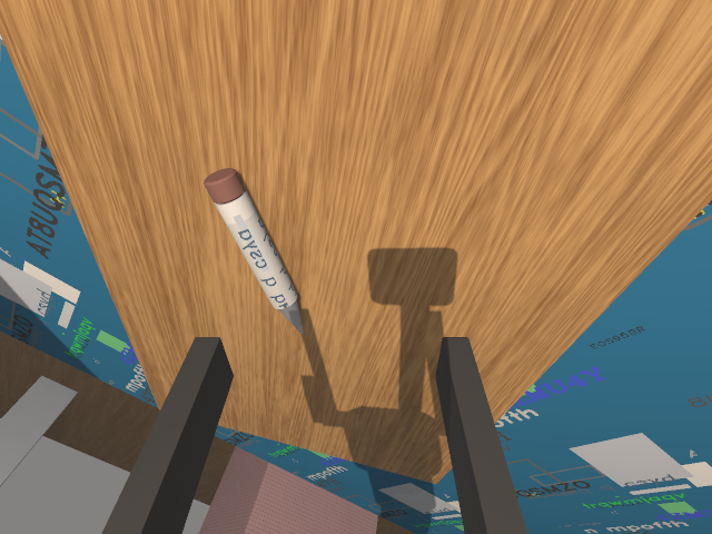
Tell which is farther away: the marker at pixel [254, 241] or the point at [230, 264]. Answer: point at [230, 264]
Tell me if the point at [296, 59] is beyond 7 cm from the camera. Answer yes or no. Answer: yes
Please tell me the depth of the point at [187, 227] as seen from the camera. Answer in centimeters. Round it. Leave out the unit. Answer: 21
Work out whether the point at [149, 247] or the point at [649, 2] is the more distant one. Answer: point at [149, 247]
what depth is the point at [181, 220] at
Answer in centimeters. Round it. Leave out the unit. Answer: 21
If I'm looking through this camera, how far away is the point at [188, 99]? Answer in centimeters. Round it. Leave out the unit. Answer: 16
